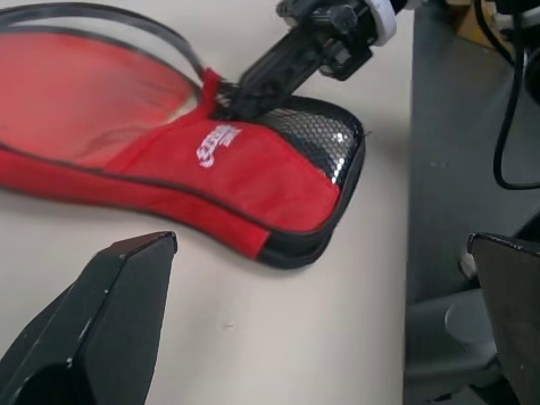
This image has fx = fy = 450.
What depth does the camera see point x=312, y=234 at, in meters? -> roughly 0.244 meters
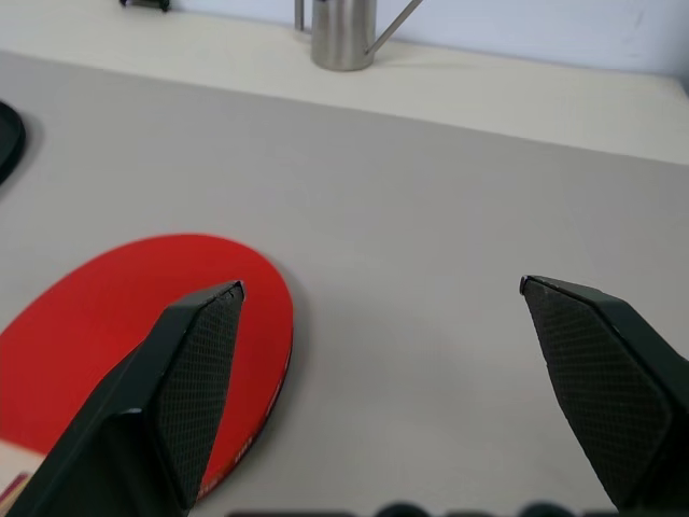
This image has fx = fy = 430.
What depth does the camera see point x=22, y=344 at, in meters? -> roughly 0.233 meters
